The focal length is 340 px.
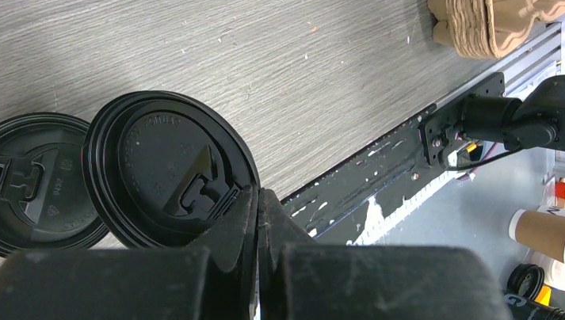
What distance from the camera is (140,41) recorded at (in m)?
0.257

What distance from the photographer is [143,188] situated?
0.161m

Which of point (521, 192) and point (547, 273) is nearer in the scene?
point (521, 192)

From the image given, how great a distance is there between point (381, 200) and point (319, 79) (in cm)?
18.7

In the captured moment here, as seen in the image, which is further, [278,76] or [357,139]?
[357,139]

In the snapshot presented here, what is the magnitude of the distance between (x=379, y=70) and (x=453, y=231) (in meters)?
0.322

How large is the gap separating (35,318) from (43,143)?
0.222 m

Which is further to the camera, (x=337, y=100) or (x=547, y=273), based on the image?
(x=547, y=273)

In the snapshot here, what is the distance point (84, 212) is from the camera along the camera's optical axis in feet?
0.727

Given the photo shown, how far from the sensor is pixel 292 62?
0.339m

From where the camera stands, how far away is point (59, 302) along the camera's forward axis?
0.097 feet

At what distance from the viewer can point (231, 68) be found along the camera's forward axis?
305mm

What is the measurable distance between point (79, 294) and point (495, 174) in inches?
27.68

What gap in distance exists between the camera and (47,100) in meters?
0.231

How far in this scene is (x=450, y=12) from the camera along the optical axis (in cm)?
39.3

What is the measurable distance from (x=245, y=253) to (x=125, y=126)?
0.103 m

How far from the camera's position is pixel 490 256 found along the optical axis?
2.189 ft

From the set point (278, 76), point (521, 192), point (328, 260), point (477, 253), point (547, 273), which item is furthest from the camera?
point (547, 273)

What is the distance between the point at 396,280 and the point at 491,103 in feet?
1.721

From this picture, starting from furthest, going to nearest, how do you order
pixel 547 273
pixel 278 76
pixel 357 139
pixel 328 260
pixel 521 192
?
pixel 547 273 → pixel 521 192 → pixel 357 139 → pixel 278 76 → pixel 328 260

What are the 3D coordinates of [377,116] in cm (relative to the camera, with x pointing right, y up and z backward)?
(11.5, 5.4, -42.3)

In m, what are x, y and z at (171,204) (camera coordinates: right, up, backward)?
(-0.053, -0.021, -0.162)

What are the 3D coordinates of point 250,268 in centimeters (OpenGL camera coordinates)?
(-0.7, -2.3, -7.3)
